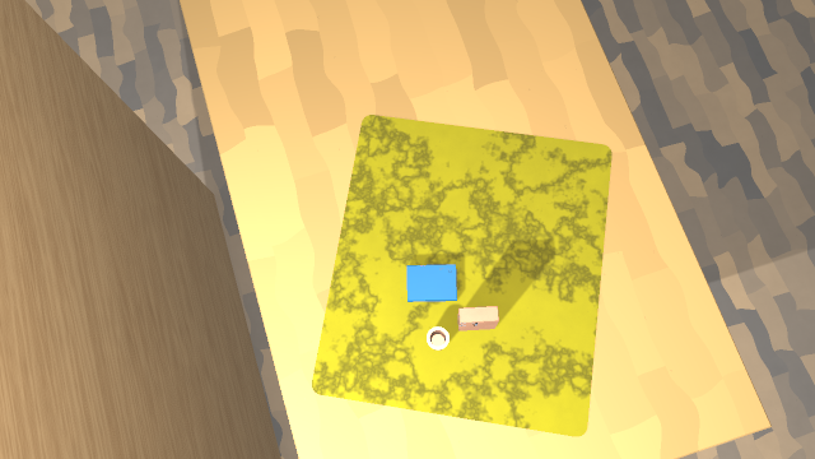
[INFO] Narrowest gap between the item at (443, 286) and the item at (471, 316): 23mm
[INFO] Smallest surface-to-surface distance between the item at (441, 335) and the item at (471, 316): 16mm
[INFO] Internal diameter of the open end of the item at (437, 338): 22mm
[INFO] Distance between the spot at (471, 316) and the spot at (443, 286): 92mm
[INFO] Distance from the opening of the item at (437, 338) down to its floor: 26mm
